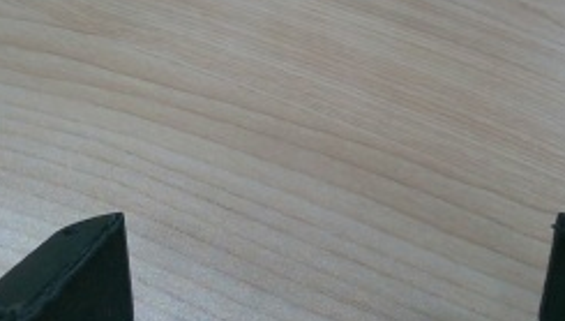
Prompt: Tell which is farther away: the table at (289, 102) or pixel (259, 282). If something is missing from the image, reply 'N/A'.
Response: The farther one is the table at (289, 102).

